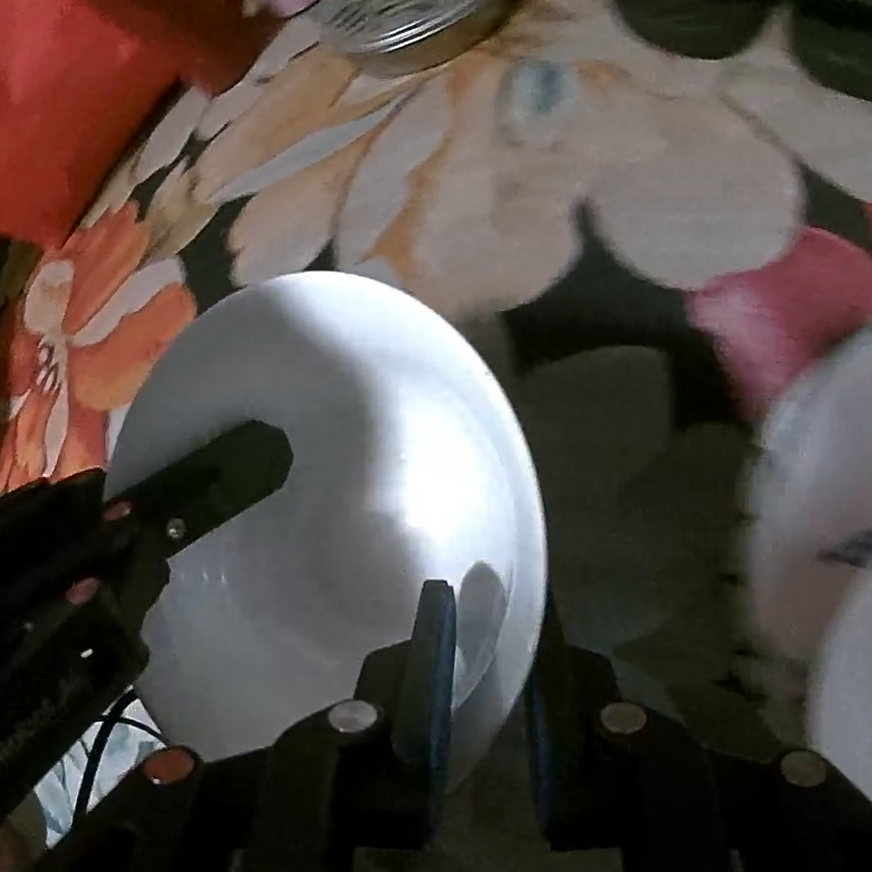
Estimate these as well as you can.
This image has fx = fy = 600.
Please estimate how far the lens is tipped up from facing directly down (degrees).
26°.

